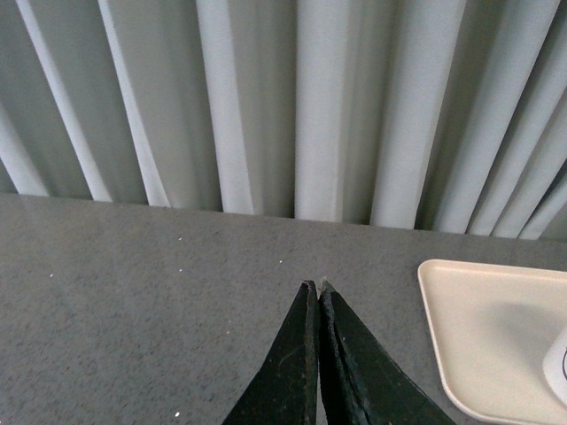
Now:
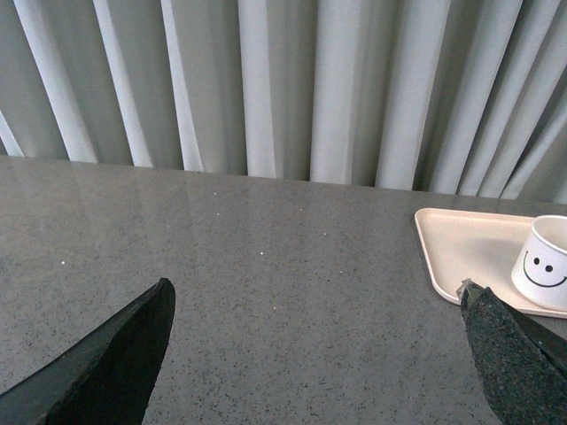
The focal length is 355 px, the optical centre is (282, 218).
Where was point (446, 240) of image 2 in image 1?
[456, 305]
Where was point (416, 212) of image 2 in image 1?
[420, 266]
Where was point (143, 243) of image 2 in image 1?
[82, 318]
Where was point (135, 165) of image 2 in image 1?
[93, 198]
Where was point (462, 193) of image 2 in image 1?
[474, 232]
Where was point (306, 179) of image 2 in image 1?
[290, 215]
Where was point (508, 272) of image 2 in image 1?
[537, 359]
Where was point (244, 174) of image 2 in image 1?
[219, 210]
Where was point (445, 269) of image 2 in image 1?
[457, 354]
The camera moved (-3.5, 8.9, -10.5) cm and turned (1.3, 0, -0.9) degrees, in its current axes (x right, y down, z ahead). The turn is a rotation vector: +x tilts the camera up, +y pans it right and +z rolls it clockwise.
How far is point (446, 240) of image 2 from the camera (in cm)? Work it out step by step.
In image 1: (456, 305)
Lens distortion: small
Corrected for the turn = (456, 305) rotated by (-1.3, 0, 0.9) degrees = (456, 316)
Disparity in y = 316 - 240 = 76 px
Pixels from centre = 316 - 218 = 98 px
Depth = (focal length × move down - pixels from centre × move ahead) / disparity = (355 × 8.9 - 98 × (-10.5)) / 76 = (3159.5 - (-1029)) / 76 = 4188.5 / 76 = 55.1 cm
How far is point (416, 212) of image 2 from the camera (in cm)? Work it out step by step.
In image 1: (420, 266)
Lens distortion: small
Corrected for the turn = (420, 266) rotated by (-1.3, 0, 0.9) degrees = (420, 276)
Disparity in y = 276 - 212 = 64 px
Pixels from centre = 276 - 218 = 58 px
Depth = (focal length × move down - pixels from centre × move ahead) / disparity = (355 × 8.9 - 58 × (-10.5)) / 64 = (3159.5 - (-609)) / 64 = 3768.5 / 64 = 58.9 cm
